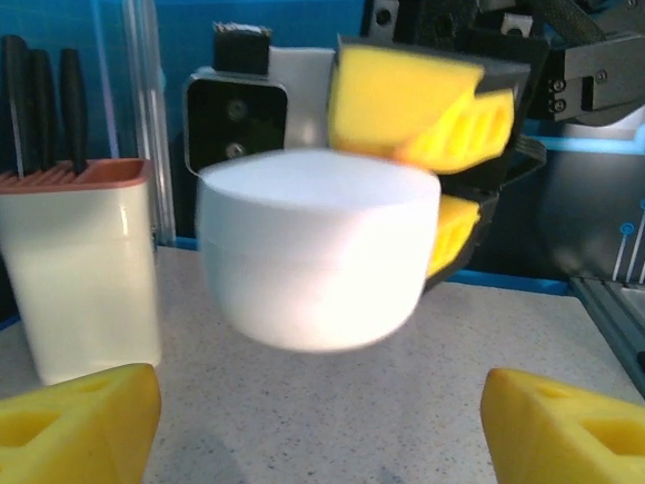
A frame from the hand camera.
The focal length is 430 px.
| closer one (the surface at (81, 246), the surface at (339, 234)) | surface at (339, 234) |
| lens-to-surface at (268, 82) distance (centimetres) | 17 |
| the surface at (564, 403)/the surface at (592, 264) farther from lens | surface at (592, 264) |
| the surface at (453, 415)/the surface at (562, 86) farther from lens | surface at (453, 415) |
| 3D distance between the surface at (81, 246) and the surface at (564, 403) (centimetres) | 40 |
